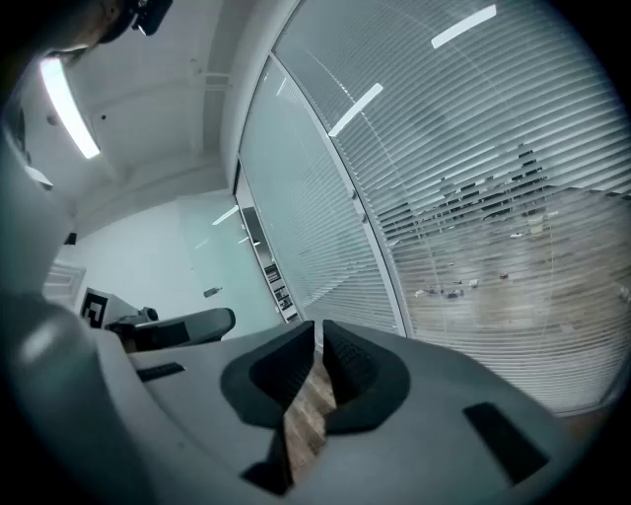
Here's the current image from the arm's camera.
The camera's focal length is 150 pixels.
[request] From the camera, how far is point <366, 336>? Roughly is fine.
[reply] I'd estimate 74 millimeters.
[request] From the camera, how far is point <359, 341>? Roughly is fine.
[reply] I'd estimate 70 millimeters.
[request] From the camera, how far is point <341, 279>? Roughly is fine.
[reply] I'd estimate 793 millimeters.
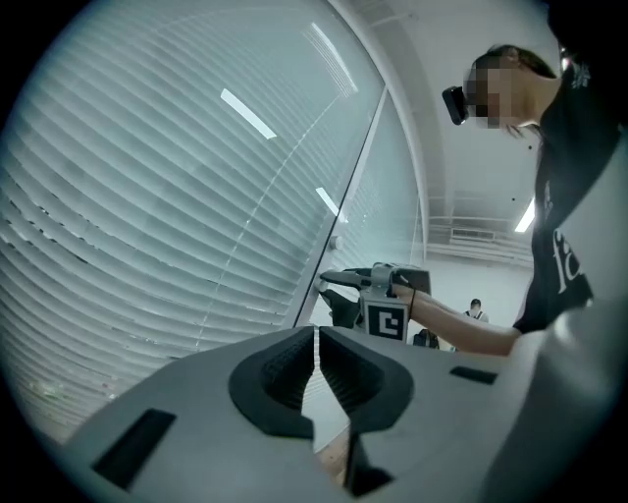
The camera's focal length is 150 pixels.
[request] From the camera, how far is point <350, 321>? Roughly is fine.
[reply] I'd estimate 244 millimeters.
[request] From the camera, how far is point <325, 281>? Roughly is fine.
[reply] I'd estimate 294 millimeters.
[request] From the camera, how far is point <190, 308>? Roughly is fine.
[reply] I'd estimate 140 millimeters.
